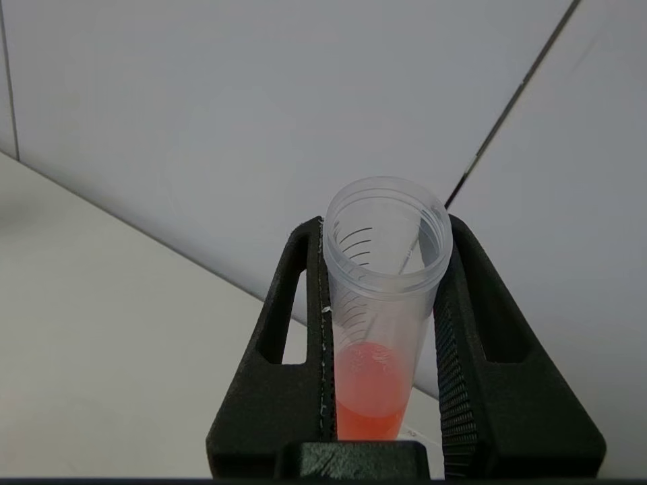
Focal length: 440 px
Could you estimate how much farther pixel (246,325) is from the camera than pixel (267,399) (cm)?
31.5

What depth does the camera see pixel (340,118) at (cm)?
31.3

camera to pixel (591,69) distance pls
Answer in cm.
24.2

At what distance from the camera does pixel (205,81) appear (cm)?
33.8

